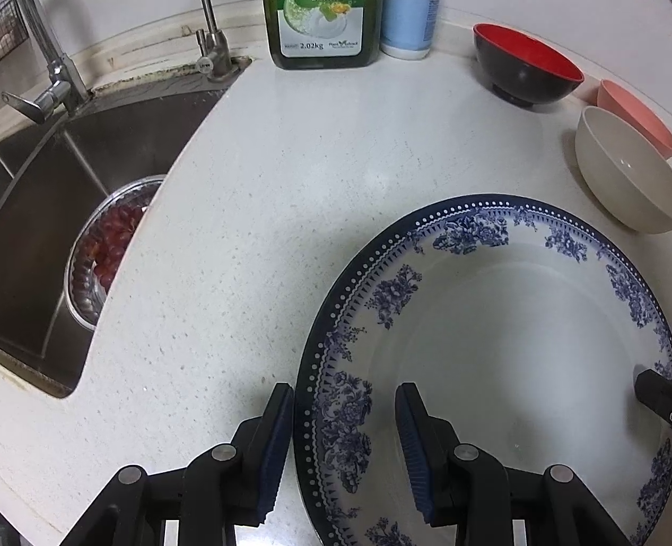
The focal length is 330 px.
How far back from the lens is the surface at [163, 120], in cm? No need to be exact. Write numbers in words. thirty-four centimetres
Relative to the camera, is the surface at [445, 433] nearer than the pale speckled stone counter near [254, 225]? yep
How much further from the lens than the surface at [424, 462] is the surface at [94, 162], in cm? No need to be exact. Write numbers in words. thirty-three centimetres
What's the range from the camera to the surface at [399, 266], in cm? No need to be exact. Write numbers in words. fourteen centimetres
